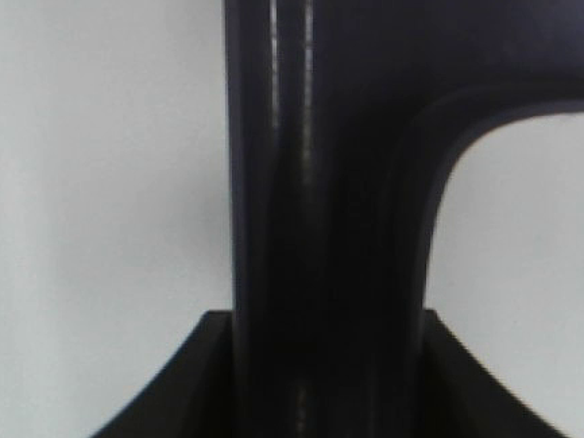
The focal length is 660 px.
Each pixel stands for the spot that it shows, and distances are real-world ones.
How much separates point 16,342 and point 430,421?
0.157 meters

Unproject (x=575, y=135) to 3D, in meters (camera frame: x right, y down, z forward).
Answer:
(0.089, -0.026, 0.207)

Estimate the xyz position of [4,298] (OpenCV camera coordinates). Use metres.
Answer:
(-0.087, 0.024, 0.209)

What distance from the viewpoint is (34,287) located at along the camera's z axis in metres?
0.209

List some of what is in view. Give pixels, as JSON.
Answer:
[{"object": "handle", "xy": [317, 159]}]

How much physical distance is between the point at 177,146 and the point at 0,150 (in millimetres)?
51

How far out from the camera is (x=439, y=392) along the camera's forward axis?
9.2 cm

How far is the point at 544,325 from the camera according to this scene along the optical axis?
0.221 m

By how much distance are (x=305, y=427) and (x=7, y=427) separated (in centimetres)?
12.4

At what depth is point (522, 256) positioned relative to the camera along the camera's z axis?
0.706ft

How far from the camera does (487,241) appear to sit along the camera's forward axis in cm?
21.4

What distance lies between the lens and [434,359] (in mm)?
98

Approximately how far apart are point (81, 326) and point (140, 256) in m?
0.029

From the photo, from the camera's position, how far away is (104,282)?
0.210 metres

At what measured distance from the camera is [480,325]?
220 millimetres
